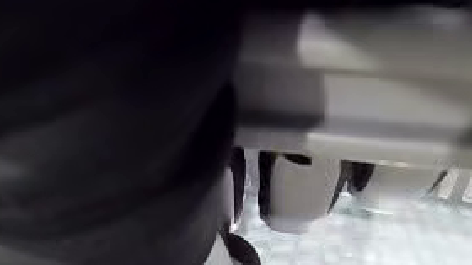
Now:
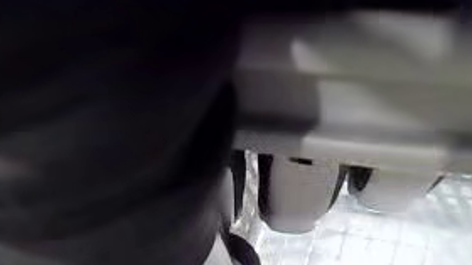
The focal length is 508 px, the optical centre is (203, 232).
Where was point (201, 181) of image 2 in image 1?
on the gripper
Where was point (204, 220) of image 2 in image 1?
on the gripper
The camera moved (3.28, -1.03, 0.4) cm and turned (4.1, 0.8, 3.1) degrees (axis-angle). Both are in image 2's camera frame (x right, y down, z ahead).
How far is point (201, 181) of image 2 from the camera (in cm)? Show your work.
Match in image 1: it moves with the camera, so can't triangulate
Estimated depth ≈ 6.1 cm
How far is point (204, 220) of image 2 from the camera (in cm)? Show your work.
Match in image 1: it moves with the camera, so can't triangulate
Estimated depth ≈ 6.8 cm
